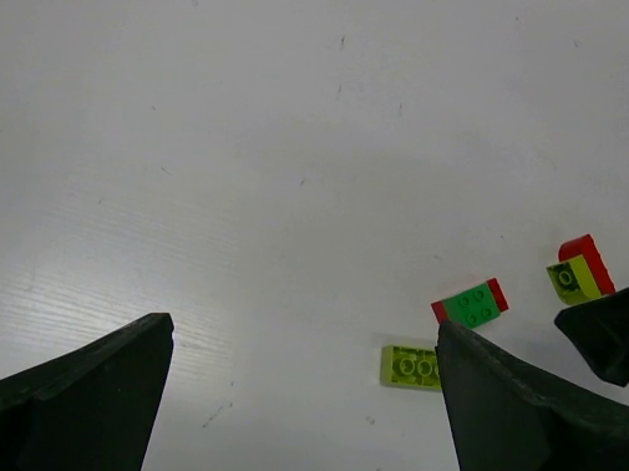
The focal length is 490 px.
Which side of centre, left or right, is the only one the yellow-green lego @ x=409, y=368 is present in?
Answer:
right
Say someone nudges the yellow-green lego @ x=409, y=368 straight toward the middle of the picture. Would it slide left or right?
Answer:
left
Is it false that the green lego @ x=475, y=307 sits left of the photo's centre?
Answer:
yes
